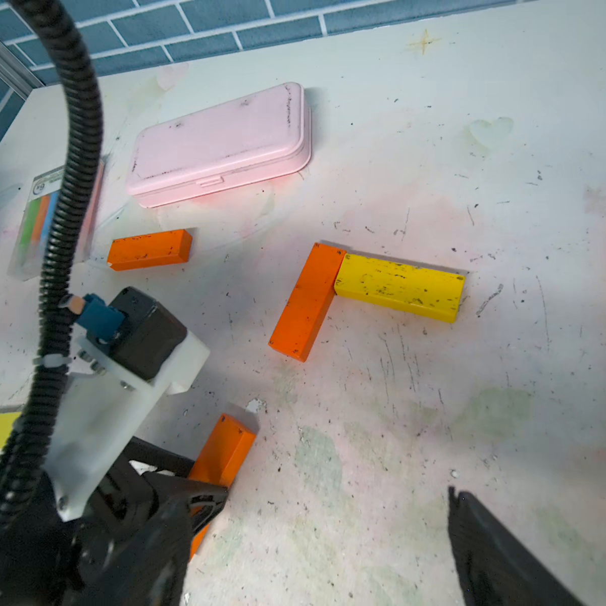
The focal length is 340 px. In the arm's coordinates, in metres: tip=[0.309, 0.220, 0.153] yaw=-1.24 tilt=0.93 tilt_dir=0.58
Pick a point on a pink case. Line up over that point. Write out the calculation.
Pink case: at (221, 143)
Going straight down, the gripper lands at: (381, 495)
Offset right in the image ~ -0.131 m
Offset up in the image ~ 0.291 m
Image right, in the arm's axes = (cos(yaw), sin(yaw)) = (cos(-1.24), sin(-1.24)) = (0.325, -0.946)
Image up, in the arm's axes = (-sin(yaw), cos(yaw)) = (0.946, 0.325)
Move = offset right * image right + offset up * image up = -0.131 * (0.325, -0.946) + 0.291 * (0.946, 0.325) = (0.233, 0.219) m
Goal = tip + move = (0.309, 0.220) + (0.233, 0.219) = (0.542, 0.439) m
Distance to move = sqrt(0.233**2 + 0.219**2) = 0.320 m
Already lined up (within 0.02 m)? 0.320 >= 0.02, so no
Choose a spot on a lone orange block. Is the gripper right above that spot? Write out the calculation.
Lone orange block: at (149, 250)
Going straight down, the gripper lands at: (381, 495)
Offset right in the image ~ -0.213 m
Offset up in the image ~ 0.201 m
Image right, in the arm's axes = (cos(yaw), sin(yaw)) = (cos(-1.24), sin(-1.24)) = (0.325, -0.946)
Image up, in the arm's axes = (-sin(yaw), cos(yaw)) = (0.946, 0.325)
Move = offset right * image right + offset up * image up = -0.213 * (0.325, -0.946) + 0.201 * (0.946, 0.325) = (0.121, 0.267) m
Goal = tip + move = (0.309, 0.220) + (0.121, 0.267) = (0.430, 0.487) m
Distance to move = sqrt(0.121**2 + 0.267**2) = 0.293 m
Lined up (within 0.02 m)? 0.293 >= 0.02, so no
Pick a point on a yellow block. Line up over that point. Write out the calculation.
Yellow block: at (398, 285)
Going straight down, the gripper lands at: (381, 495)
Offset right in the image ~ 0.024 m
Offset up in the image ~ 0.128 m
Image right, in the arm's axes = (cos(yaw), sin(yaw)) = (cos(-1.24), sin(-1.24)) = (0.325, -0.946)
Image up, in the arm's axes = (-sin(yaw), cos(yaw)) = (0.946, 0.325)
Move = offset right * image right + offset up * image up = 0.024 * (0.325, -0.946) + 0.128 * (0.946, 0.325) = (0.129, 0.019) m
Goal = tip + move = (0.309, 0.220) + (0.129, 0.019) = (0.438, 0.239) m
Distance to move = sqrt(0.129**2 + 0.019**2) = 0.130 m
Already lined up (within 0.02 m)? 0.130 >= 0.02, so no
